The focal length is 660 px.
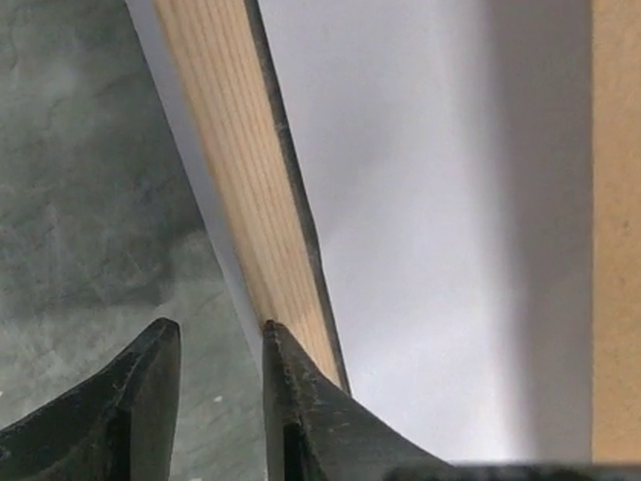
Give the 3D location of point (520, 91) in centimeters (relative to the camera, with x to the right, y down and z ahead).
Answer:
(4.7, -3.6, 16.4)

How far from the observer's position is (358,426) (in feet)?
0.287

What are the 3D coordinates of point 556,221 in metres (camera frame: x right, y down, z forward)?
(0.065, -0.005, 0.193)

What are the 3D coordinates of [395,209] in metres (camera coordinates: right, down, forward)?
(0.018, -0.008, 0.165)

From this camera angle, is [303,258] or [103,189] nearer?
[103,189]

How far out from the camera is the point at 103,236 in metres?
0.140

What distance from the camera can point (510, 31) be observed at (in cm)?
15.4

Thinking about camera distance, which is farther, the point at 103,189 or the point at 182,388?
the point at 182,388

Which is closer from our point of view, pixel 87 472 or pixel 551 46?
pixel 87 472

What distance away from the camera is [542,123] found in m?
0.172

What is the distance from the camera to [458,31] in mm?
149

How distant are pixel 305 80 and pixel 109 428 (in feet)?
0.274

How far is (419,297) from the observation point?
18.4 centimetres

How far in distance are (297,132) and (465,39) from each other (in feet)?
0.142

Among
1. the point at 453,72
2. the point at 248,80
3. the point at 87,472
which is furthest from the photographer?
the point at 453,72

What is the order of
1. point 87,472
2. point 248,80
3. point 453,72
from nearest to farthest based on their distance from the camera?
point 87,472
point 248,80
point 453,72

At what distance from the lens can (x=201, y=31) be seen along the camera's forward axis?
11.9 centimetres

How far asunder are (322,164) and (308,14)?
0.033 m

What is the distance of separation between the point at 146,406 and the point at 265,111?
0.065m

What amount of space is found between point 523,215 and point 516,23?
0.177 feet

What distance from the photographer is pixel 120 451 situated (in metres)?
0.081

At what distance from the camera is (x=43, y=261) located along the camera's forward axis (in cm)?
13.6

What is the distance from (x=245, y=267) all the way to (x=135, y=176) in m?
0.032
